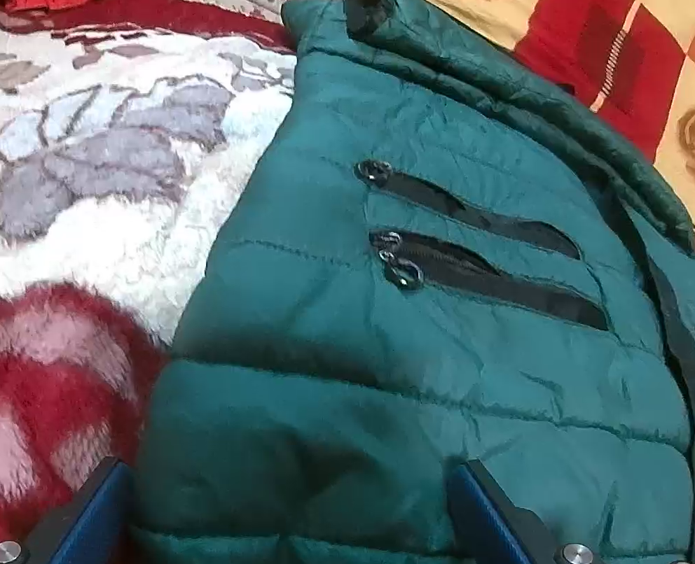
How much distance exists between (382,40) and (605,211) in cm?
18.8

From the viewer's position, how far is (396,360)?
0.12m

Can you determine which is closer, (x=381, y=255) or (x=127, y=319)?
(x=127, y=319)

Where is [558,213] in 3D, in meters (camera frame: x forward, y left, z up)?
(0.214, -0.114, 0.041)

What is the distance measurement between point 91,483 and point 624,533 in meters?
0.17

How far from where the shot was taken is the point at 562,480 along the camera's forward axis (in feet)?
0.37

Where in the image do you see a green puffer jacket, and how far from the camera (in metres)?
(437, 386), 0.120 metres

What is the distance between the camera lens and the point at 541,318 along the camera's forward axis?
15.1cm

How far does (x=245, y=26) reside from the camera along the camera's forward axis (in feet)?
1.28

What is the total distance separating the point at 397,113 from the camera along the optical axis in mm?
219

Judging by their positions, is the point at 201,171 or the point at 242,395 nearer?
the point at 242,395

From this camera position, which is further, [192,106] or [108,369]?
[192,106]

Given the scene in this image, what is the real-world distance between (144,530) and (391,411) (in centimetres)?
7.1

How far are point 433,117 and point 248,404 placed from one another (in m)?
0.20

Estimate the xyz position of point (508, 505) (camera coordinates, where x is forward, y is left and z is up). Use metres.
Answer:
(0.086, -0.039, -0.050)

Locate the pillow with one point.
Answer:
[611, 1]

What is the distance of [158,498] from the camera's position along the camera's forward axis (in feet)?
0.28

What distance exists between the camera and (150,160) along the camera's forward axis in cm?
16.2

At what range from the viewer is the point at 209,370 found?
0.10m
